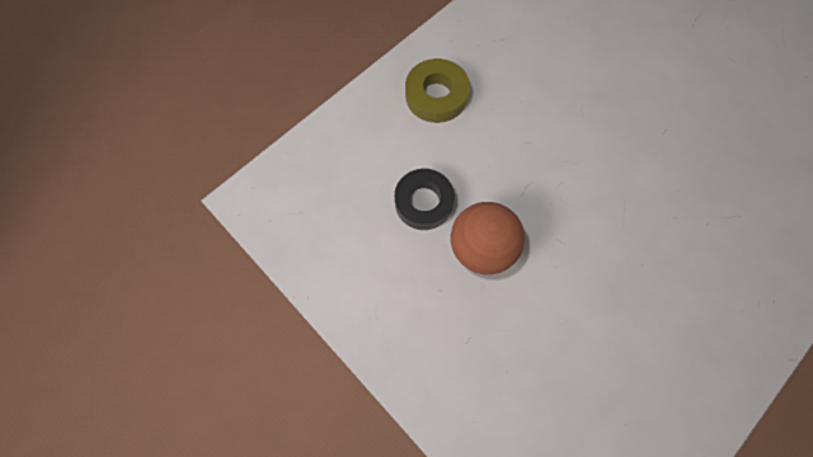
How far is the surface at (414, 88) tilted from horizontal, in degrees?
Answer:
0
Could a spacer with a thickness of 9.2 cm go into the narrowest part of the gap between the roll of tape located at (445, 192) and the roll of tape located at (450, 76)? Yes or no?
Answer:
no
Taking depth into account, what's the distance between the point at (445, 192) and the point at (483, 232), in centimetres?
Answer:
7.8
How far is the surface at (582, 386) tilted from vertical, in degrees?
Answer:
90
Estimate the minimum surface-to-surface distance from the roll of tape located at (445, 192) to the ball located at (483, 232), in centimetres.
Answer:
1.3
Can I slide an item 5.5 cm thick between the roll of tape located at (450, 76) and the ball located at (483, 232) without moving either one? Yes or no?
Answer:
yes
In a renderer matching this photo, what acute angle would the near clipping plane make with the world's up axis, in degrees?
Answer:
72
